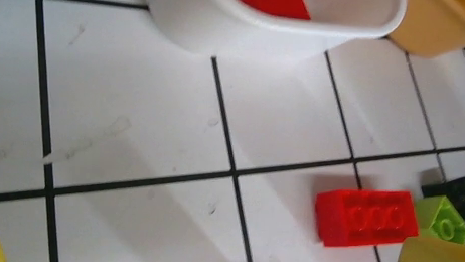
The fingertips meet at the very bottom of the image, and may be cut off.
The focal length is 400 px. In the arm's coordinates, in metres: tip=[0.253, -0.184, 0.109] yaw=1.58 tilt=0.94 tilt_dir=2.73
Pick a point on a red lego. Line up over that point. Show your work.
Red lego: at (353, 219)
Spot straight below the gripper: (88, 259)
Error right in the picture ~ 0.145 m
Error up in the picture ~ 0.023 m
Picture right, in the arm's axes = (cos(yaw), sin(yaw)) = (cos(1.58), sin(1.58)) = (-0.009, 1.000)
Picture up, in the arm's axes = (-sin(yaw), cos(yaw)) = (-1.000, -0.009)
Move = error right * picture right + error up * picture up = 0.145 * (-0.009, 1.000) + 0.023 * (-1.000, -0.009) = (-0.024, 0.145) m
Goal = tip + move = (0.253, -0.184) + (-0.024, 0.145) = (0.229, -0.039) m
Length of the move = sqrt((-0.024)**2 + 0.145**2) = 0.147 m
Already lined up (within 0.02 m)? 0.147 >= 0.02, so no
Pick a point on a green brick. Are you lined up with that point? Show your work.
Green brick: at (441, 222)
Spot straight below the gripper: (88, 259)
Error right in the picture ~ 0.225 m
Error up in the picture ~ 0.024 m
Picture right, in the arm's axes = (cos(yaw), sin(yaw)) = (cos(1.58), sin(1.58)) = (-0.009, 1.000)
Picture up, in the arm's axes = (-sin(yaw), cos(yaw)) = (-1.000, -0.009)
Move = error right * picture right + error up * picture up = 0.225 * (-0.009, 1.000) + 0.024 * (-1.000, -0.009) = (-0.026, 0.225) m
Goal = tip + move = (0.253, -0.184) + (-0.026, 0.225) = (0.227, 0.041) m
Length of the move = sqrt((-0.026)**2 + 0.225**2) = 0.226 m
Lined up (within 0.02 m)? 0.226 >= 0.02, so no
